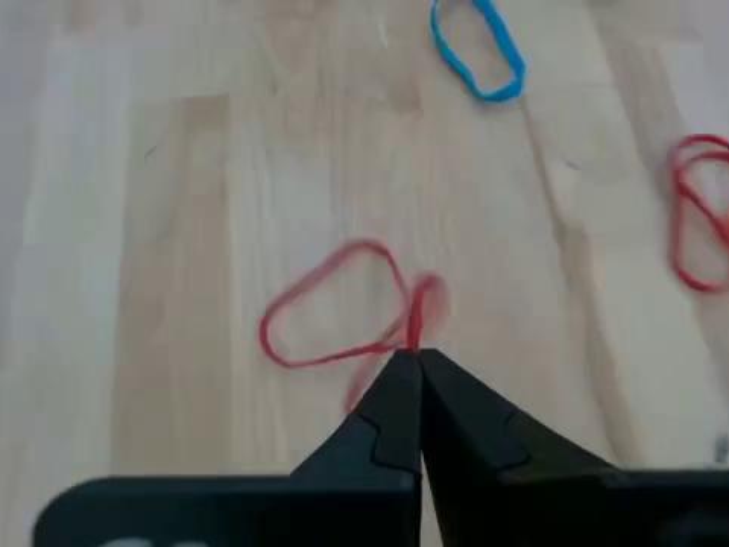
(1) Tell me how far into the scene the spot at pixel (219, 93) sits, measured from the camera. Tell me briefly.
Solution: Around 24.1 cm.
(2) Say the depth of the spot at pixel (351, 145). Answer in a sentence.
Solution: It's roughly 22.8 cm from the lens.
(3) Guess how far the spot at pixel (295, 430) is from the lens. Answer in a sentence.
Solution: The spot at pixel (295, 430) sits about 18.5 cm away.
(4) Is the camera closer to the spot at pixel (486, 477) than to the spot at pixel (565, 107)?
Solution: Yes.
